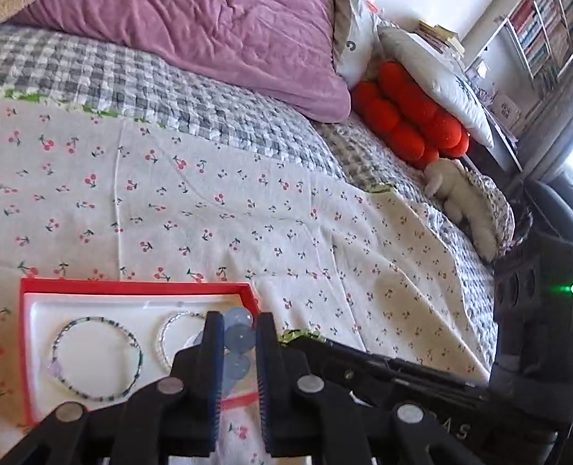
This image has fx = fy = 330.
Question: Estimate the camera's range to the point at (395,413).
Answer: 68 mm

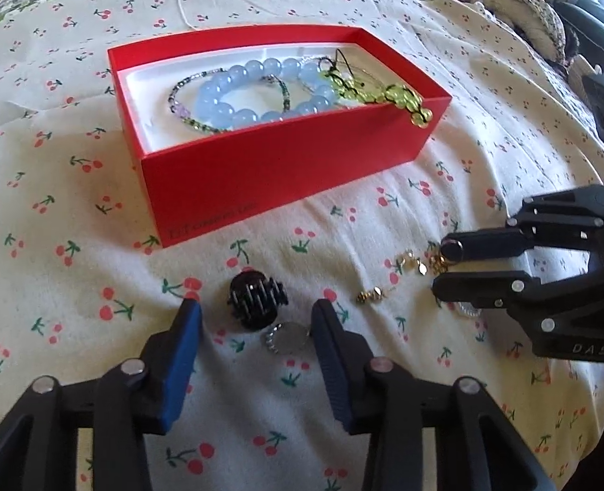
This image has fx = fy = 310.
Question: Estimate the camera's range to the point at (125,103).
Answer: 95 mm

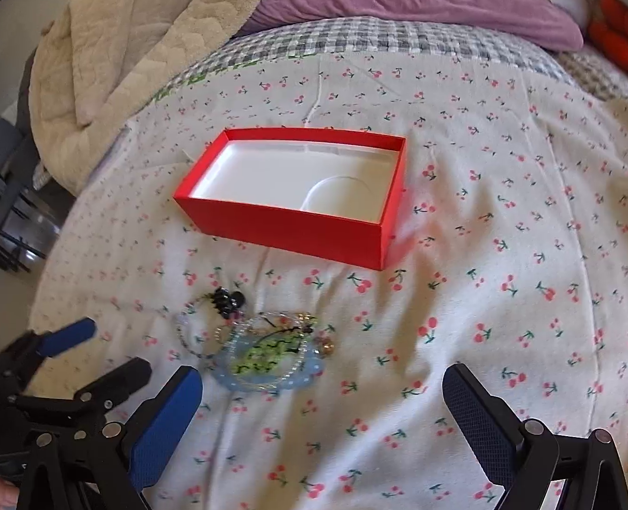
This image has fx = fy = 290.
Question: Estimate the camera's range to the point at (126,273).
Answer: 273 mm

